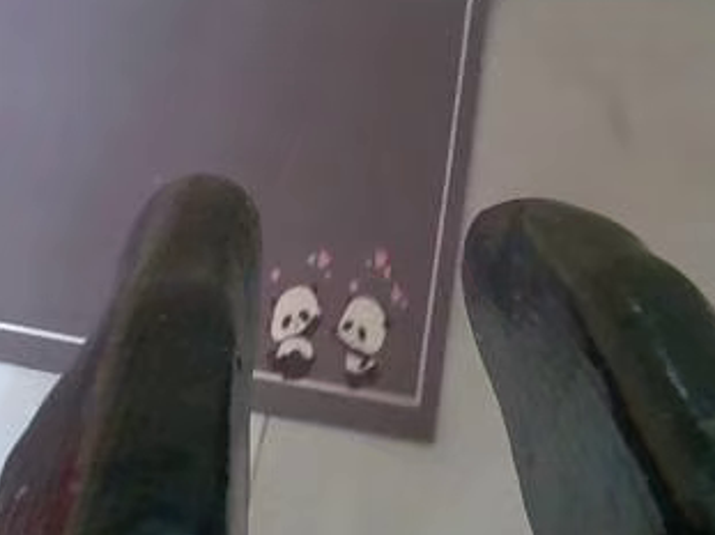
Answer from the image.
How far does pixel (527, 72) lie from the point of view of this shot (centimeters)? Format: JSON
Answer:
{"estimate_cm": 75.7}
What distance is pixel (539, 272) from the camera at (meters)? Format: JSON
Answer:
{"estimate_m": 0.084}
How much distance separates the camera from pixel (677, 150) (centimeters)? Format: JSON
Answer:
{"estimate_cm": 76.1}
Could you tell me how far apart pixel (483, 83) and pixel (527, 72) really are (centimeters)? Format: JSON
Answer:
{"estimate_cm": 3.7}
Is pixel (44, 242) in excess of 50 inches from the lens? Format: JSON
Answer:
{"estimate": false}
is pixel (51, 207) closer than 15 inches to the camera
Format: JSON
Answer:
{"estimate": false}
